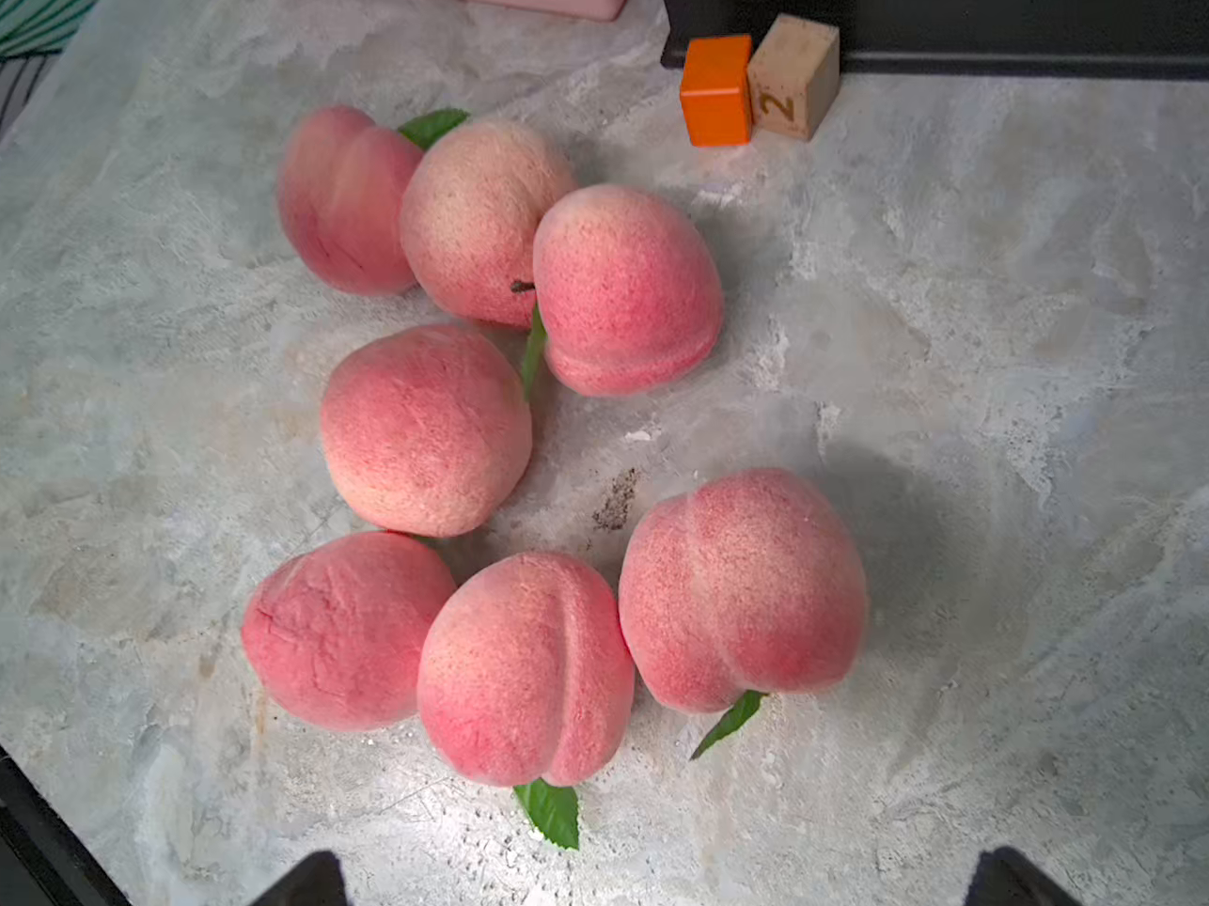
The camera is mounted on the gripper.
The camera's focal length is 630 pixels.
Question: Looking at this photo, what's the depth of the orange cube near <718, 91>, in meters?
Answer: The orange cube near <718, 91> sits about 0.280 meters away.

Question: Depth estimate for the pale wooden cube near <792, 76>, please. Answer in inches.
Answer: About 10.6 inches.

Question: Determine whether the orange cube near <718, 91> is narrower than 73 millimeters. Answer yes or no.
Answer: yes

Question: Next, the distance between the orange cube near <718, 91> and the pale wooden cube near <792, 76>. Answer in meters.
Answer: Looks like 0.032 meters.

